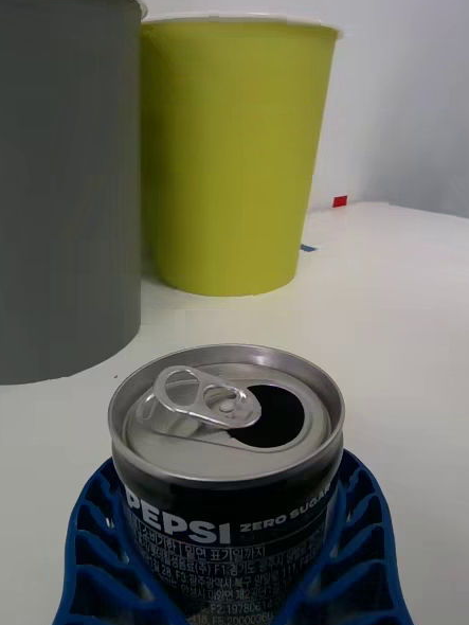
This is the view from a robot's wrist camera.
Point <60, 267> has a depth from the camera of 25 centimeters.
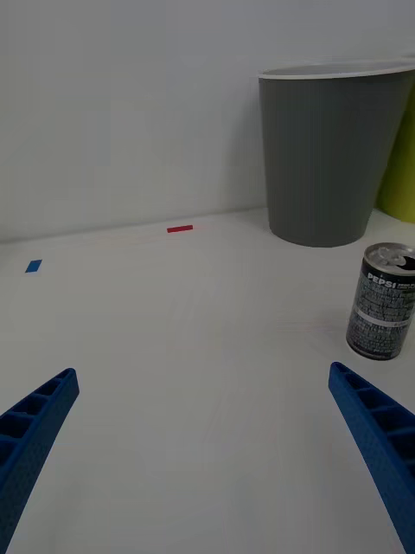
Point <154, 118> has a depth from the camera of 53 centimeters.
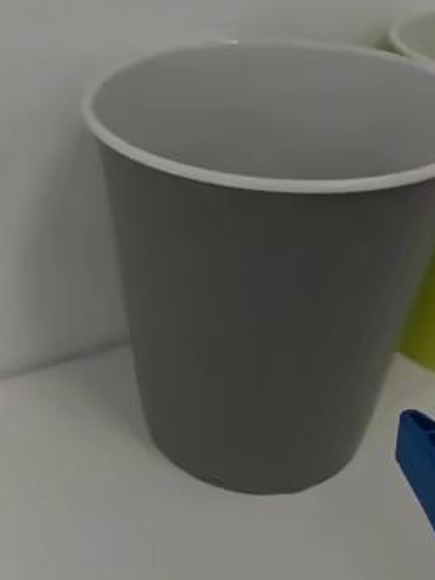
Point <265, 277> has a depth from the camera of 31 centimeters.
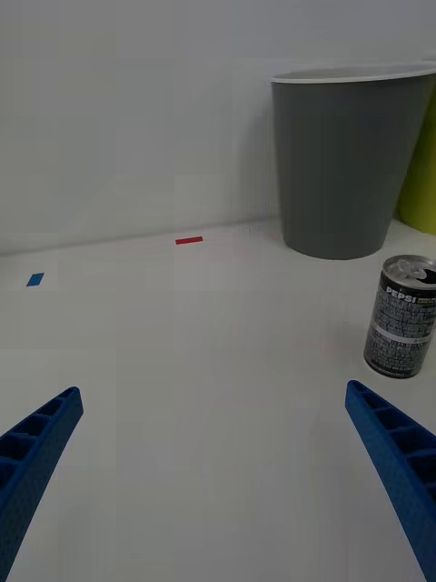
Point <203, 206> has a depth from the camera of 61 centimeters.
